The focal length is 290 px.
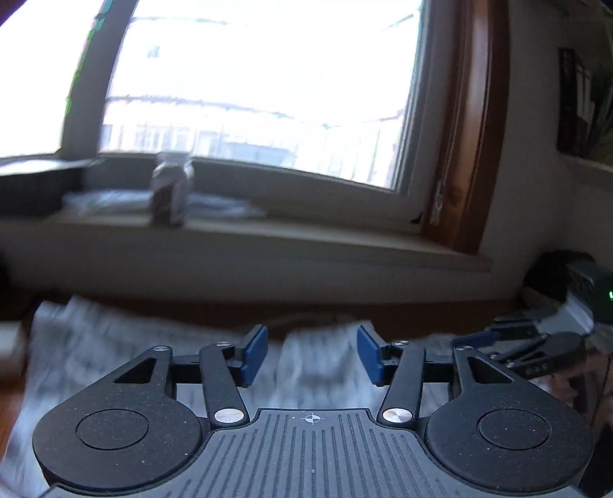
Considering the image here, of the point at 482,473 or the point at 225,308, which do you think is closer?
the point at 482,473

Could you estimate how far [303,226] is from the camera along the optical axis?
433 millimetres

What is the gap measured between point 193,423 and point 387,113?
600mm

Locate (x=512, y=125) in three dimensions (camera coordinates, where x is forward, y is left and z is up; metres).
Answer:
(0.456, -0.434, 0.289)

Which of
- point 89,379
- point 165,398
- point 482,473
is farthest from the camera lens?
point 89,379

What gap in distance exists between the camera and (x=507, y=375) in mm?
68

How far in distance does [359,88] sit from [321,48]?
0.11 metres

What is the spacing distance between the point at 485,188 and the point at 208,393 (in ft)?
1.91

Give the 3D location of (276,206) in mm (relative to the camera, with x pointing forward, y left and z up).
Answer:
(478, 59, 89)

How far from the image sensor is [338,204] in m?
0.52

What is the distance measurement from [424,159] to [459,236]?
17.6cm

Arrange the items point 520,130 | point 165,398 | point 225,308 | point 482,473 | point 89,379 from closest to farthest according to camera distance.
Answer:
1. point 482,473
2. point 165,398
3. point 89,379
4. point 225,308
5. point 520,130

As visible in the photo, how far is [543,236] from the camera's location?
24.61 inches

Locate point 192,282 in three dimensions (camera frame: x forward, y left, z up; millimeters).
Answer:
(378, 167, -31)

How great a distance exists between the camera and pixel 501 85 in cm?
40.7

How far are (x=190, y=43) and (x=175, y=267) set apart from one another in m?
0.40

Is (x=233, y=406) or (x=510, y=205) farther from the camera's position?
(x=510, y=205)

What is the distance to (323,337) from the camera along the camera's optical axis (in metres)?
0.33

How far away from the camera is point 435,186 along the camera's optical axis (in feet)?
1.84

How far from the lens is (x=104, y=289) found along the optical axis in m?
0.33

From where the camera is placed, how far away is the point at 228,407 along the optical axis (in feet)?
0.20

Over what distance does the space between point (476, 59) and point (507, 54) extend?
8.0 centimetres
